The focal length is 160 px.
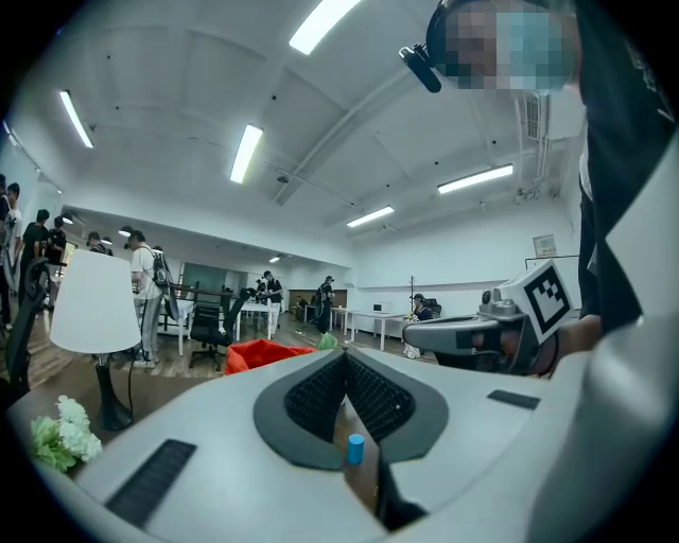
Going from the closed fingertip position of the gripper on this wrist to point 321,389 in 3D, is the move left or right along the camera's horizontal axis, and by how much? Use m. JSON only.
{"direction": "left", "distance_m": 0.018}

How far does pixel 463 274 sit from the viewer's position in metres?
2.972

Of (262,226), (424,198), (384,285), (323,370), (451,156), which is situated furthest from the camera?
(384,285)

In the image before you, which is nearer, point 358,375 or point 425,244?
point 358,375

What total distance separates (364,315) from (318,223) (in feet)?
9.345

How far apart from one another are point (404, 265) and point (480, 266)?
178.2cm

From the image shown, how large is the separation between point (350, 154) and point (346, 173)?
475 millimetres

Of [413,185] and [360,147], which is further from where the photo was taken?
[413,185]

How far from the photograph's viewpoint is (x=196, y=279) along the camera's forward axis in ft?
13.372

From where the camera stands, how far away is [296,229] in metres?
4.104

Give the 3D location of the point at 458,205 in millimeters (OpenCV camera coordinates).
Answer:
(2613, -1433, 2946)

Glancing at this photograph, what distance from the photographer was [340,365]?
0.095 meters

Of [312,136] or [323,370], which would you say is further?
[312,136]

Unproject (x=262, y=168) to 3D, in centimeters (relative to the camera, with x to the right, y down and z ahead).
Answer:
(-160.3, -208.4, 276.8)

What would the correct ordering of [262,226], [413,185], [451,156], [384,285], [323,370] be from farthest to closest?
[384,285]
[262,226]
[413,185]
[451,156]
[323,370]

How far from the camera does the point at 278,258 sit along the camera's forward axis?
5.428 meters

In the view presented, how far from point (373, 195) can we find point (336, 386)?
3.938m

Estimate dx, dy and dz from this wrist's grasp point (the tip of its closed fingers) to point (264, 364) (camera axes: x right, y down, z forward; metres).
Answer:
(-0.172, 0.151, 0.186)

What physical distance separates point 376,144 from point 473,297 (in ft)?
11.379

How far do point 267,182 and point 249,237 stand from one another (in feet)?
4.298

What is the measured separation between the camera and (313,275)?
567.6 cm

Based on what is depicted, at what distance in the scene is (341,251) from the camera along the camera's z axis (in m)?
4.955

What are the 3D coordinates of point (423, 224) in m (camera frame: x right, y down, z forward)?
(2.133, -1.171, 3.779)

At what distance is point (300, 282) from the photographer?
5.640 metres

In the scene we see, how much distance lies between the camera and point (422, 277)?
3625 millimetres

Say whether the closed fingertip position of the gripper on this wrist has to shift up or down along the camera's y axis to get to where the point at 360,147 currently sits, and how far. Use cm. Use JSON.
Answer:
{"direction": "up", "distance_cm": 211.2}

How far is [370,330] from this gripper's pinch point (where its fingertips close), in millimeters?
4808
